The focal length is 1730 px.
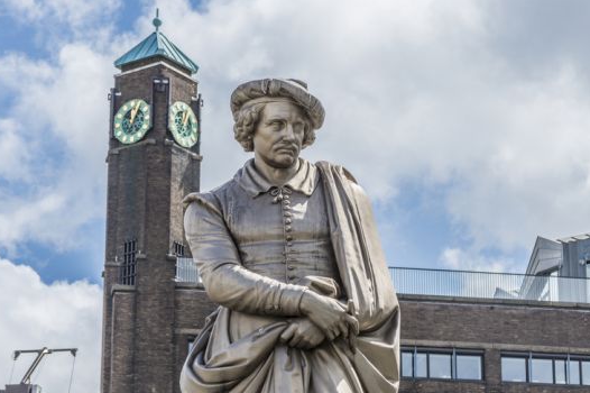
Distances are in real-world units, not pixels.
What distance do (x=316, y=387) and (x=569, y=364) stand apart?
197 ft

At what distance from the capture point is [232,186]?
9.51 m

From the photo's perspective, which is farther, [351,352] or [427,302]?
[427,302]

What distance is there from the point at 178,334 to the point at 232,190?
5856 centimetres

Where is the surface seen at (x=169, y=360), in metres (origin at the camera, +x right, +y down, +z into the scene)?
(-4.87, 6.40, 67.26)

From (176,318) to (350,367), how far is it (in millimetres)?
59216

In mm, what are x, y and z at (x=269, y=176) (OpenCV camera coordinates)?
(-138, -107, 9457)

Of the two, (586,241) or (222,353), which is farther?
(586,241)

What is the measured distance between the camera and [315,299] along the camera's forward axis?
885 cm

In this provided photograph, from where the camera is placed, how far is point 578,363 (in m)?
67.8

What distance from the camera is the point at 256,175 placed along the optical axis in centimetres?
949

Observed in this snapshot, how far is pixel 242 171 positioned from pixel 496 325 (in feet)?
192

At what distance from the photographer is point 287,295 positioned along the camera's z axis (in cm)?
886

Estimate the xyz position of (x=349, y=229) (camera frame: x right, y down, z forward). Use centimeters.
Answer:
(29, 18, 928)

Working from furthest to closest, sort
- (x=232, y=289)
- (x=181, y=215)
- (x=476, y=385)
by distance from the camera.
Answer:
(x=181, y=215), (x=476, y=385), (x=232, y=289)

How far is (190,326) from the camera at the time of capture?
2661 inches

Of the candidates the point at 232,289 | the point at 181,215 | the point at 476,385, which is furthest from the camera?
the point at 181,215

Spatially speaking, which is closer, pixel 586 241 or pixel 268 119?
pixel 268 119

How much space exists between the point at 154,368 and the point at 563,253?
60.4 feet

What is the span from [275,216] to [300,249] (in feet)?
0.76

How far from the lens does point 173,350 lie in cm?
6739

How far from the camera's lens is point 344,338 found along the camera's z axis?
29.6 ft

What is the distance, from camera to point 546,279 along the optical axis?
70.4m
